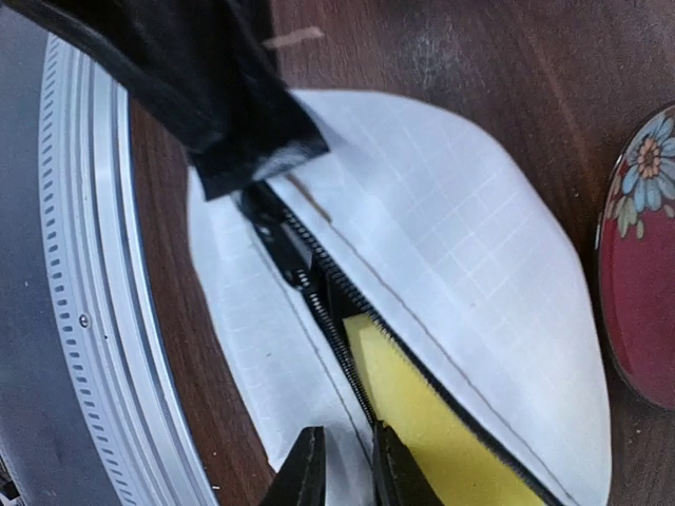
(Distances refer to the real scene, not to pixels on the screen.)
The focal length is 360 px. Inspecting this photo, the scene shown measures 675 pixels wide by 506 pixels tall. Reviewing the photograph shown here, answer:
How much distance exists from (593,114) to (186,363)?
0.27 metres

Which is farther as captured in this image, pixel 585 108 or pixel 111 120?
pixel 111 120

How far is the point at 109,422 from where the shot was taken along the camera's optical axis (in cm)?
22.4

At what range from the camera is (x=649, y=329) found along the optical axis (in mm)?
126

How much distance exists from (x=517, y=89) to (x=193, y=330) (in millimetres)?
218

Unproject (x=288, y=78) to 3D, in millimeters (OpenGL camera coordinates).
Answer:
(-29, 91, -174)

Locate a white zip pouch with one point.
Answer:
(464, 253)

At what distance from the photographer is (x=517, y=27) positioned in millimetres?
142

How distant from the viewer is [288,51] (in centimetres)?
17.3

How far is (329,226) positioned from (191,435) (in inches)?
8.56

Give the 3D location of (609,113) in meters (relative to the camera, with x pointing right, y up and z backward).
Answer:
(0.131, 0.068, -0.133)

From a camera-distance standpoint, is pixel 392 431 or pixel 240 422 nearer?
pixel 392 431

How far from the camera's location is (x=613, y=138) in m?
0.13

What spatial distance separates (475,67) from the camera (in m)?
0.15

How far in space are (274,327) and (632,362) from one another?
15.9 cm

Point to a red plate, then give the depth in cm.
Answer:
(643, 264), 12.7 cm

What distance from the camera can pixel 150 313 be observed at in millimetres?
205

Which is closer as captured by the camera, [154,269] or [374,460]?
[374,460]

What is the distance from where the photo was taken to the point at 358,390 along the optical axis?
0.274ft

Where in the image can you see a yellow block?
(443, 422)
